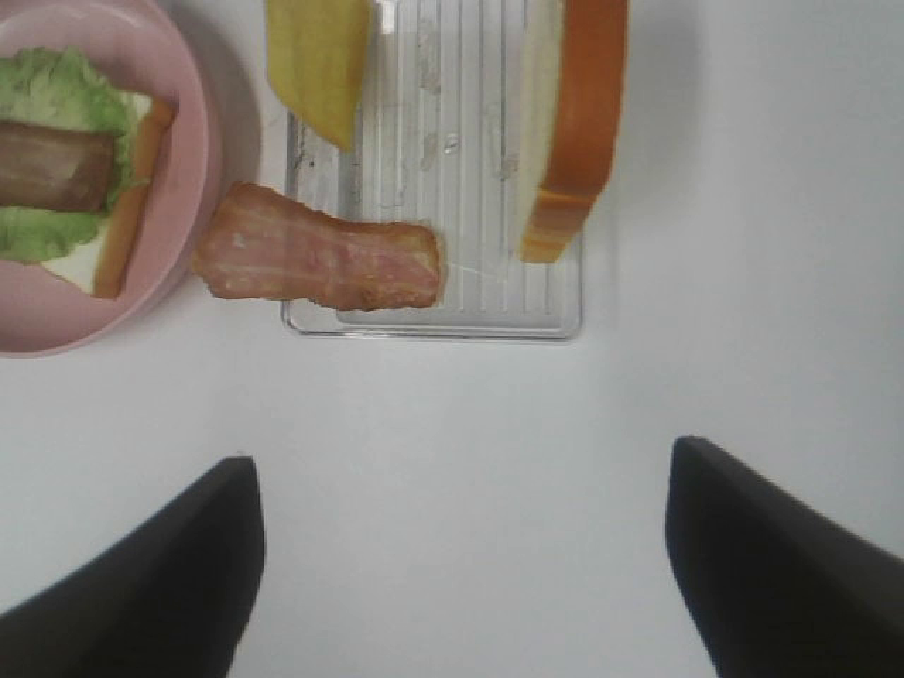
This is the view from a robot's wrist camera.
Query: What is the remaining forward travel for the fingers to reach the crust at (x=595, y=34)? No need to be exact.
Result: 0.13 metres
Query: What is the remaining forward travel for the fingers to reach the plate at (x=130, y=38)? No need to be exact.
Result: 0.30 metres
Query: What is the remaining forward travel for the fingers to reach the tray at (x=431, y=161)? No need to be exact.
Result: 0.25 metres
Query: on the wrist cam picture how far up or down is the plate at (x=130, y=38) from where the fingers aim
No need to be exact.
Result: Up by 0.07 metres
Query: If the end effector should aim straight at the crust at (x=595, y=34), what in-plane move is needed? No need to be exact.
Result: Right by 0.05 metres and up by 0.07 metres
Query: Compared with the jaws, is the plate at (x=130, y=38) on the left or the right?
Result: Left
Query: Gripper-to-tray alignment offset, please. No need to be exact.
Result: Left by 0.01 metres and up by 0.02 metres
